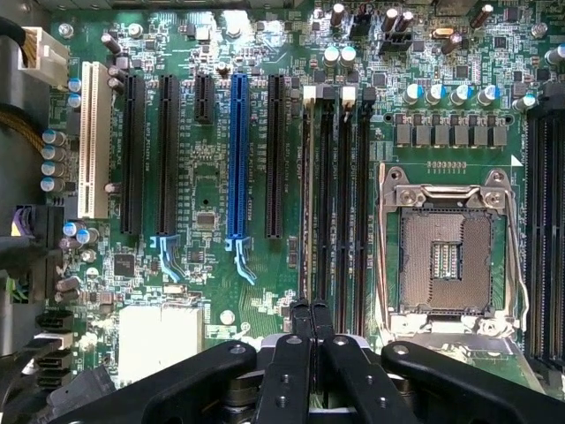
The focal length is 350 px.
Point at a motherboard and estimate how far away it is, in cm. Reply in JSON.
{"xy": [253, 161], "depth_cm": 20.1}
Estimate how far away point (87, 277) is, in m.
0.205
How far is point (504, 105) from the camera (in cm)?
19.5
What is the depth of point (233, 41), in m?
0.202
